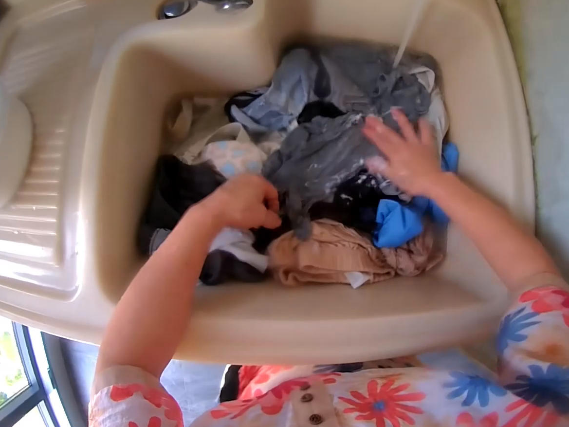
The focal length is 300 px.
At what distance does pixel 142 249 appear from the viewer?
39.9cm

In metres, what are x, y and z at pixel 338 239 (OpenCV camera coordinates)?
(0.076, 0.037, 0.421)

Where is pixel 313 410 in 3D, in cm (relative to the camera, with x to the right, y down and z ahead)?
(2.1, 16.9, 21.6)

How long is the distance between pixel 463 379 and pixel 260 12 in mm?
466

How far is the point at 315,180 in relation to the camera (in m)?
0.442

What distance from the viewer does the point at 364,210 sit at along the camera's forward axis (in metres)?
0.454

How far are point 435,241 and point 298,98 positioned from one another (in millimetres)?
338

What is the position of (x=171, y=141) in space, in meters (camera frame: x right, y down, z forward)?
(-0.191, -0.119, 0.467)

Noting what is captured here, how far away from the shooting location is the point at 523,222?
326 millimetres

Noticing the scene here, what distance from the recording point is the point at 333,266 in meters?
0.416

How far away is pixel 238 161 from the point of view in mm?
430

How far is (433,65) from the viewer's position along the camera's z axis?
484mm

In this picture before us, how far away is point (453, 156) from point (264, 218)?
1.112ft

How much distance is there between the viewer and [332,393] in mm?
237

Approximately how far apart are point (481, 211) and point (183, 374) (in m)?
1.347

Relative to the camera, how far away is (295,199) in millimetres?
413

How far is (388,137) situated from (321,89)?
136 mm

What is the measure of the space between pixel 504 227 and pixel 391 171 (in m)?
0.185
